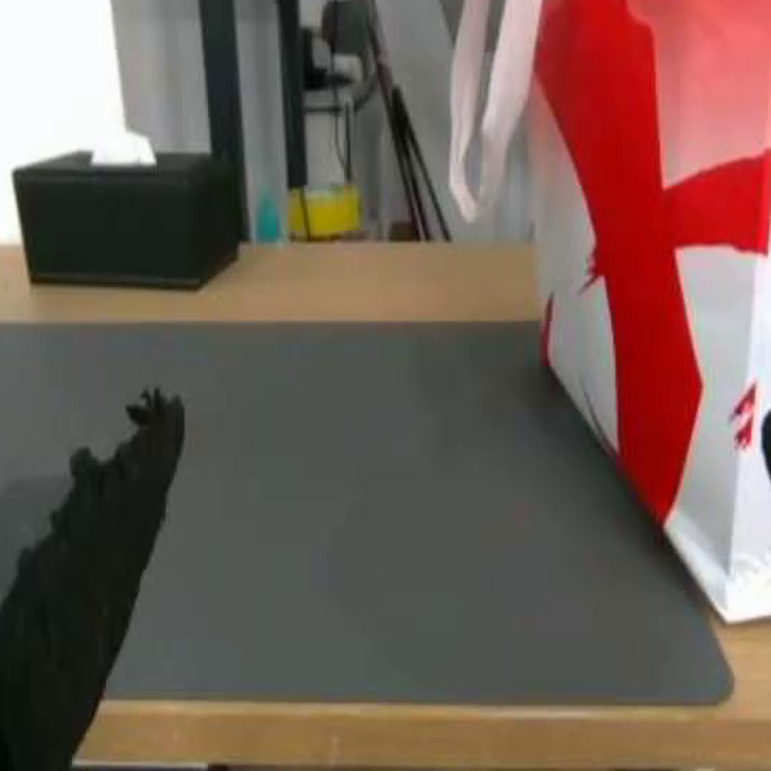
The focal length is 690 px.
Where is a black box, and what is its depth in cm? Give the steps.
Position in the image: (159, 227)
Opposite edges: (19, 218), (241, 221)
Span in pixels = √((241 − 19)² + (221 − 218)²) = 222 px
Real span ≈ 23.5 cm
Depth = focal length × real span ÷ span in pixels = 690 × 23.5 ÷ 222 = 73.0 cm
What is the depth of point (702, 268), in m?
0.298
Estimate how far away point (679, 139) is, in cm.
29.4
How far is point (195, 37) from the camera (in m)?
1.052
